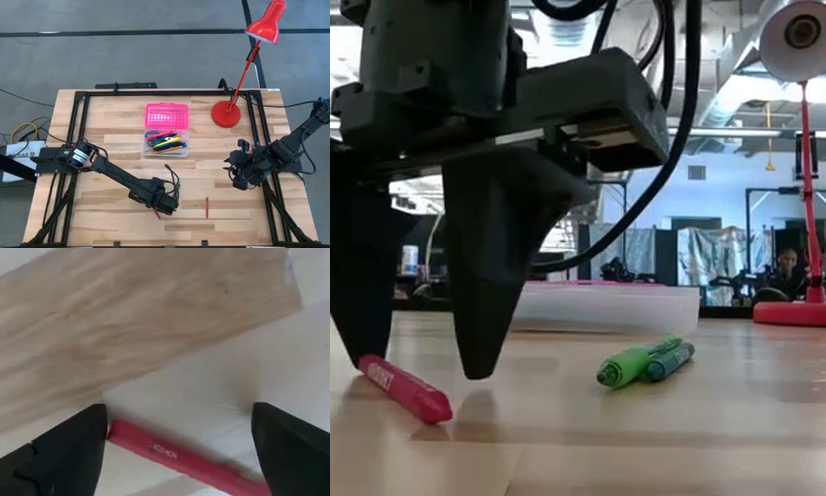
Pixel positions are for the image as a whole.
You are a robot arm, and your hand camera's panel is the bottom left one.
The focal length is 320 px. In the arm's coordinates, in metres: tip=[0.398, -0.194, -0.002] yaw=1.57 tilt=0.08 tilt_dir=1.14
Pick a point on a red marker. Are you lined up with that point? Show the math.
Red marker: at (130, 436)
Where the gripper would land: (180, 414)
Error right in the image ~ -0.018 m
Error up in the image ~ -0.006 m
Image right, in the arm's axes = (cos(yaw), sin(yaw)) = (cos(1.57), sin(1.57)) = (0.001, 1.000)
Image up, in the arm's axes = (-sin(yaw), cos(yaw)) = (-1.000, 0.001)
Move = error right * image right + error up * image up = -0.018 * (0.001, 1.000) + (-0.006) * (-1.000, 0.001) = (0.006, -0.018) m
Goal = tip + move = (0.398, -0.194) + (0.006, -0.018) = (0.404, -0.212) m
Distance to move = sqrt(0.006**2 + (-0.018)**2) = 0.019 m
Lined up (within 0.02 m)? 0.019 < 0.02, so yes
